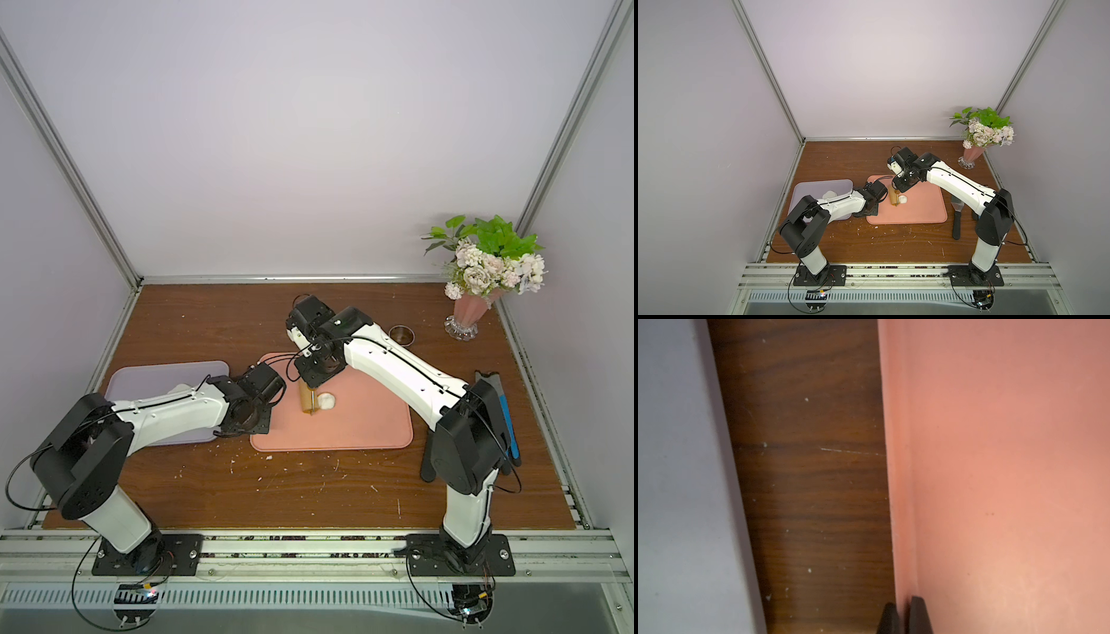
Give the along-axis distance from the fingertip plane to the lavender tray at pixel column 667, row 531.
2 centimeters
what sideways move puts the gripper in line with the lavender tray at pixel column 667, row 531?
12 centimeters to the left
